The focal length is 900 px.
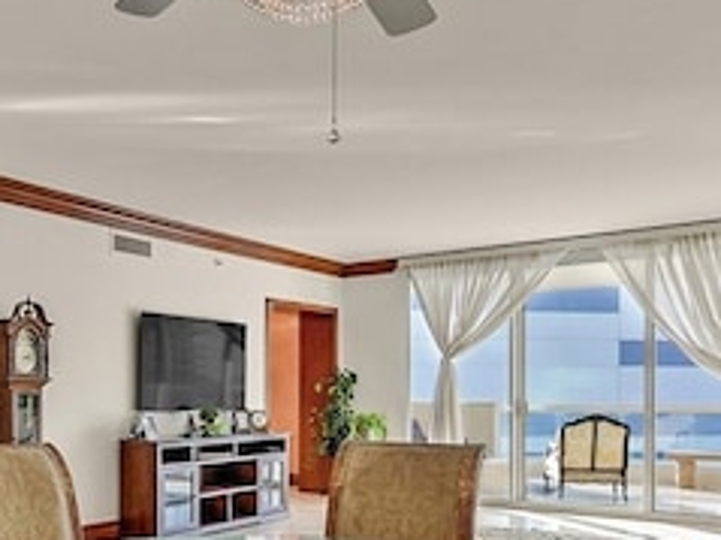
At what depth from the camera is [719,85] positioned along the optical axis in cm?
438

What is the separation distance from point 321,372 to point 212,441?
2.70 metres

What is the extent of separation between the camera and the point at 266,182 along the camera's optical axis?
5753 millimetres

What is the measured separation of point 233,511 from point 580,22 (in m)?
4.82

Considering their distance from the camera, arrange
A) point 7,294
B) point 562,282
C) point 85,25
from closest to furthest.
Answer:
point 85,25 → point 7,294 → point 562,282

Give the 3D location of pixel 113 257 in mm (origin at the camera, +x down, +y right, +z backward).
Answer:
(-82, -1820, -6422)

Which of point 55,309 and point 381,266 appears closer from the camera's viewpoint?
point 55,309

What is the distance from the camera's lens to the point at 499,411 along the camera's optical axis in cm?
859

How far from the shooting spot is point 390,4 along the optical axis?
251 centimetres

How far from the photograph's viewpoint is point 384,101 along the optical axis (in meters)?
4.32

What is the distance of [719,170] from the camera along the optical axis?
5913mm

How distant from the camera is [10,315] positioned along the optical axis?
5.42 metres

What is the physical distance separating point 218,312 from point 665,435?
3944mm

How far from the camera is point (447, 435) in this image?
850 centimetres

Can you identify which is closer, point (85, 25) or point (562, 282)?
point (85, 25)

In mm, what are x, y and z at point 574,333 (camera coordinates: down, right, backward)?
(619, 1857, -8431)

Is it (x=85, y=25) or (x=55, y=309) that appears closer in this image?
(x=85, y=25)

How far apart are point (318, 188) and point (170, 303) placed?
177 centimetres

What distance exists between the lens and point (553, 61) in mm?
3964

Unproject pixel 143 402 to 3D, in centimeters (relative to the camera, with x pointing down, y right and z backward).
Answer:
(100, -164, -651)

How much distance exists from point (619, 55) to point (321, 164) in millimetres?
1918

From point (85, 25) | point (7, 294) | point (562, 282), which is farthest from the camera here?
point (562, 282)

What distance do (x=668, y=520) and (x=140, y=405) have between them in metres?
4.47
